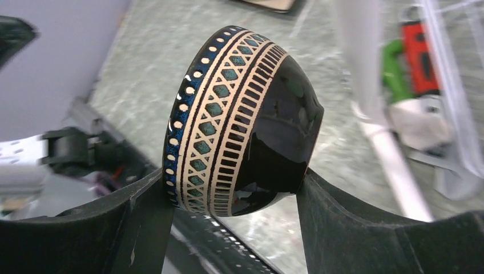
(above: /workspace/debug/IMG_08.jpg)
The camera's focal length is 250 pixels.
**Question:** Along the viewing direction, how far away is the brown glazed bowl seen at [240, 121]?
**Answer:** 4.1 in

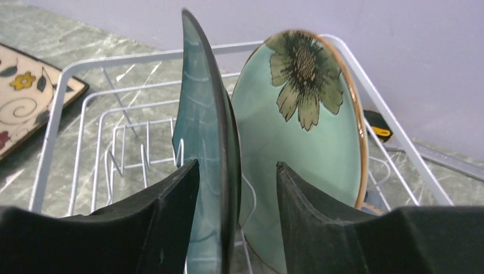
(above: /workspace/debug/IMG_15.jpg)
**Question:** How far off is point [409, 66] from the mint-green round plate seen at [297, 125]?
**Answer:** 7.6 in

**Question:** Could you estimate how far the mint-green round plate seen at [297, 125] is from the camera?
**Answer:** 8.1 in

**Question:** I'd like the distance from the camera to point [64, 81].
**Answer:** 9.4 in

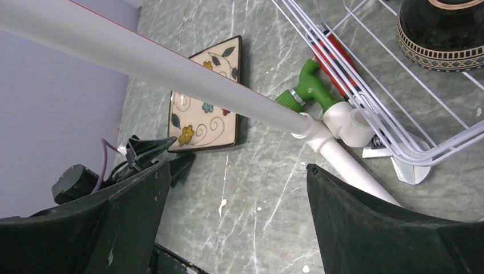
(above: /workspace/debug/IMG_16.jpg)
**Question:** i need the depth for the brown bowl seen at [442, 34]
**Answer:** 8.4 in

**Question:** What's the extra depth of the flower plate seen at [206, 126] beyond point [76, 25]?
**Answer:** 15.0 in

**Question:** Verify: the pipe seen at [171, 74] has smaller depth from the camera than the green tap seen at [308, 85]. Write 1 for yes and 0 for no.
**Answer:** 1

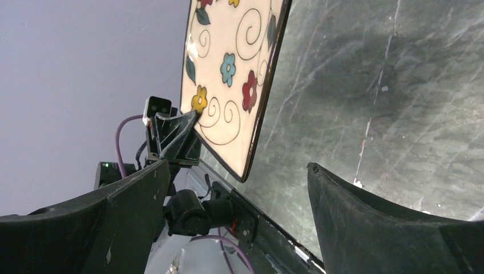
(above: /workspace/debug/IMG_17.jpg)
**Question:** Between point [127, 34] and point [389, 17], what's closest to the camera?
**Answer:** point [389, 17]

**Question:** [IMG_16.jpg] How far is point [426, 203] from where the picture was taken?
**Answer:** 10.0 in

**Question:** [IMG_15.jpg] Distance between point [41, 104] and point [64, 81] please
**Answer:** 6.3 in

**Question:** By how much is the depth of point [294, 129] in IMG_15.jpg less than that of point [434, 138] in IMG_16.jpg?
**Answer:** 2.0 in

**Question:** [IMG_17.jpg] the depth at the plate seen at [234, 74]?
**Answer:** 10.0 in

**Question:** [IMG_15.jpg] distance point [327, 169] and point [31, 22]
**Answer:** 24.0 in

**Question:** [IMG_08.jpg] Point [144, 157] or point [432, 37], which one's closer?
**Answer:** point [432, 37]

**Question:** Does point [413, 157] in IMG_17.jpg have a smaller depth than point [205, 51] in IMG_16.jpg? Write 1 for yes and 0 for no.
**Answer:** 1

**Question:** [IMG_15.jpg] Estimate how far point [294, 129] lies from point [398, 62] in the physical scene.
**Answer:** 7.4 in

